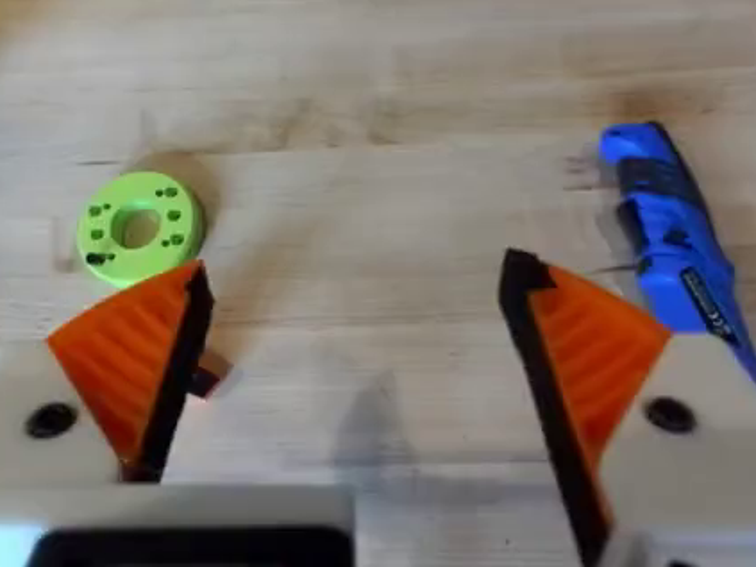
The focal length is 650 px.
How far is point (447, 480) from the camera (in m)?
0.411
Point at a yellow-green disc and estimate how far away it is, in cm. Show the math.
Pixel: (145, 199)
Endpoints: (79, 256), (194, 198)
Span in pixels = √((194 - 79)² + (256 - 198)²) = 129 px
Actual span ≈ 9.2 cm
Distance = focal length · actual span / span in pixels = 650 · 9.2 / 129 = 46.4 cm
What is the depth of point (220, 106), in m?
0.532
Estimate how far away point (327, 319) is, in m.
0.457
